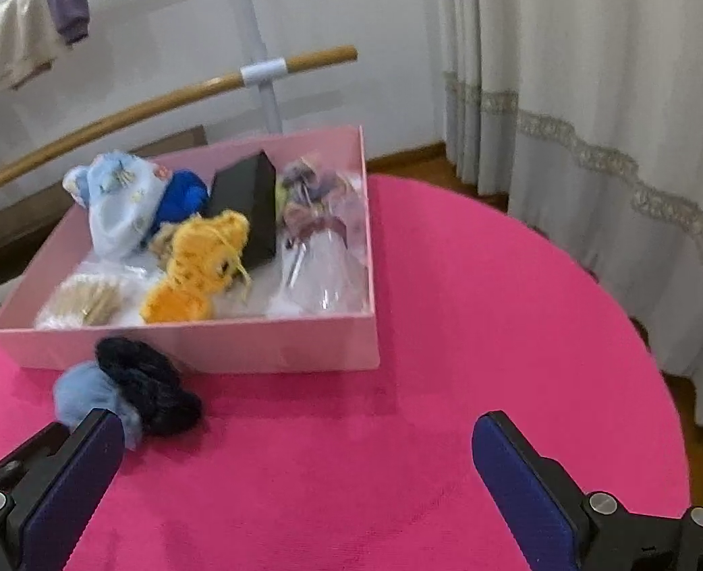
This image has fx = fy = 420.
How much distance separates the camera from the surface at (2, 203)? 121.2 centimeters
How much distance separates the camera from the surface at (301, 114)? 157.9 centimeters
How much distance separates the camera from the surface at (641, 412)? 19.6 centimeters
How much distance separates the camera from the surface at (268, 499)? 18.8 centimeters
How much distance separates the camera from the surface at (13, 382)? 25.0 centimeters
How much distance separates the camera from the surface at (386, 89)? 164.5 centimeters
